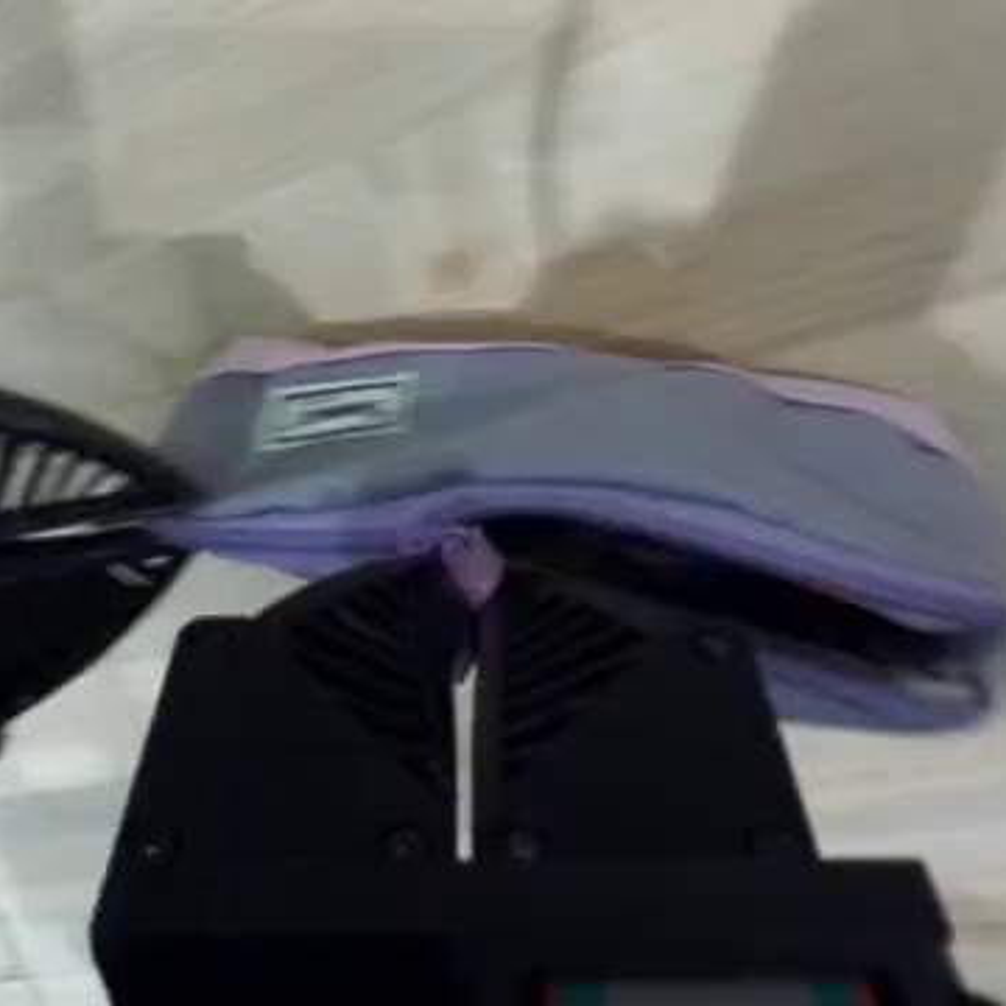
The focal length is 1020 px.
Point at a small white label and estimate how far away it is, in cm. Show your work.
Location: (339, 409)
Opposite edges: (258, 420), (411, 403)
Size in the image = √((411 − 258)² + (420 − 403)²) = 154 px
Real size ≈ 4.2 cm
Distance = focal length × real size / size in the image = 1020 × 4.2 / 154 = 27.8 cm
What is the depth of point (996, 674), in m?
0.297
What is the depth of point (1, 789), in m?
0.422
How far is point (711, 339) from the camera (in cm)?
28.6
